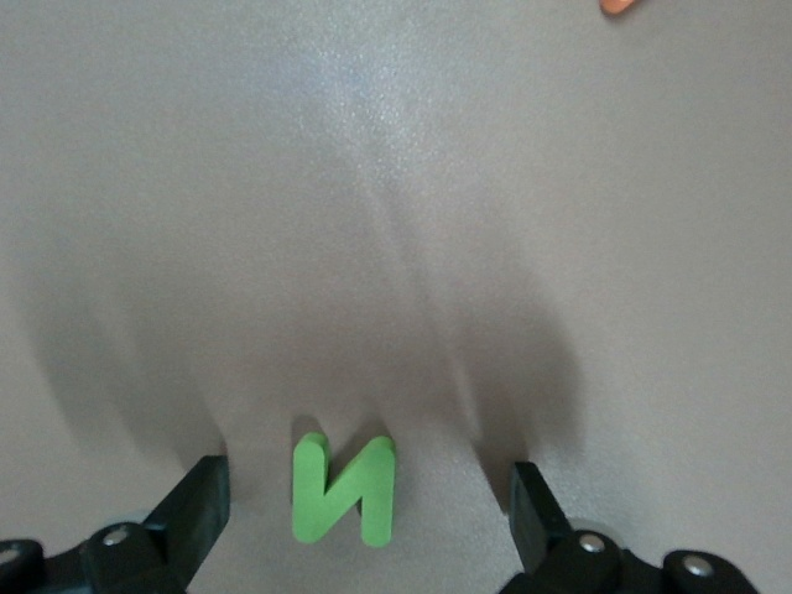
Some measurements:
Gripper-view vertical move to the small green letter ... up
